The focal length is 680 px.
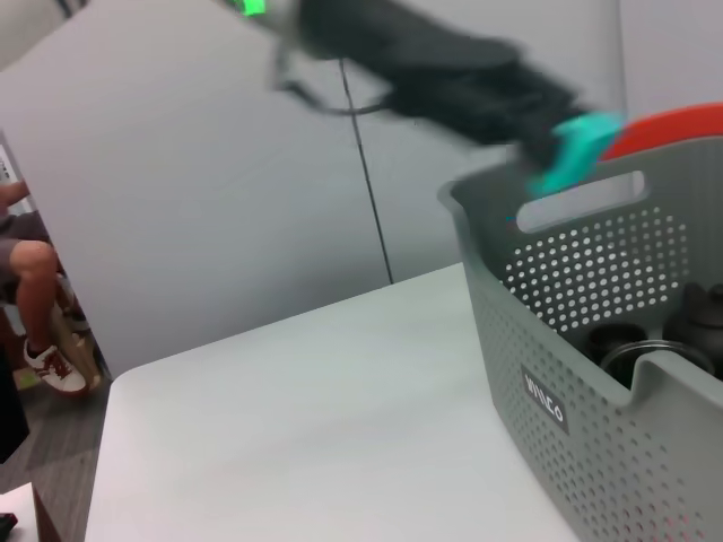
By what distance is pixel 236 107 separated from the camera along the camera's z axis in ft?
2.63

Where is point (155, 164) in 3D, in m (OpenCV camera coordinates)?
(-0.250, -0.131, 0.809)

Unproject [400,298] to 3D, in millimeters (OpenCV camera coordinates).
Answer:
(38, 27, 796)

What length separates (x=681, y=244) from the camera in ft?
1.94

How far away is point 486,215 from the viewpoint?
540 mm

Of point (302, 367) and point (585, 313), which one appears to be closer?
point (585, 313)

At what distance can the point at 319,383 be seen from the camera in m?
0.67

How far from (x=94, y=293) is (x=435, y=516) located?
559 mm

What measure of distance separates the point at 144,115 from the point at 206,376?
0.31m

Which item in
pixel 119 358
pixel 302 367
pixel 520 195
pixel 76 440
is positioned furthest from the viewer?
pixel 76 440

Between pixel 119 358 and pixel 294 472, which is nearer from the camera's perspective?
pixel 294 472

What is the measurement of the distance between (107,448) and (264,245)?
1.046ft

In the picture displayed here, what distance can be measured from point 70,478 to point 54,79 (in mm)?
1341

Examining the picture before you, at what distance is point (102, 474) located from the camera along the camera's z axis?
2.021ft

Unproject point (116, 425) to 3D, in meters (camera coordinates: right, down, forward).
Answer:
(-0.249, 0.149, 0.685)

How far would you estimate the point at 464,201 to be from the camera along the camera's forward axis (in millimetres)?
525

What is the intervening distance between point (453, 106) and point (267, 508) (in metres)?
0.33

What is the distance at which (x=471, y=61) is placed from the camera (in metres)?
0.41

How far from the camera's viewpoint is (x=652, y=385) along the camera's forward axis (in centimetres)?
27.5

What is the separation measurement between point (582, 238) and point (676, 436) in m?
0.32

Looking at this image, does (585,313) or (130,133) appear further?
(130,133)

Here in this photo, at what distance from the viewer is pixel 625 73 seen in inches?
33.67

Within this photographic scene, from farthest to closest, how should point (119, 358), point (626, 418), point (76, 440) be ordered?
1. point (76, 440)
2. point (119, 358)
3. point (626, 418)
